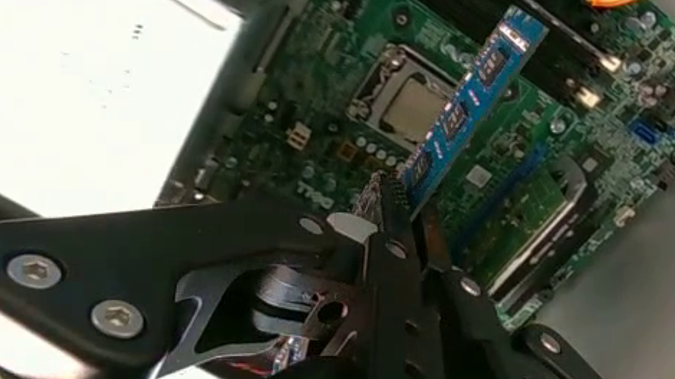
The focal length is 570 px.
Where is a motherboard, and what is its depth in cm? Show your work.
Pixel: (599, 122)
Edge pixels: (298, 18), (630, 219)
Span in the image = √((630 - 298)² + (219 - 18)²) = 388 px
Actual span ≈ 24.3 cm
Depth = focal length · actual span / span in the image = 570 · 24.3 / 388 = 35.7 cm
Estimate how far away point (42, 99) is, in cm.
20.6
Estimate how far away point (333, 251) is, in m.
0.120
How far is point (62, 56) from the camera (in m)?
0.198
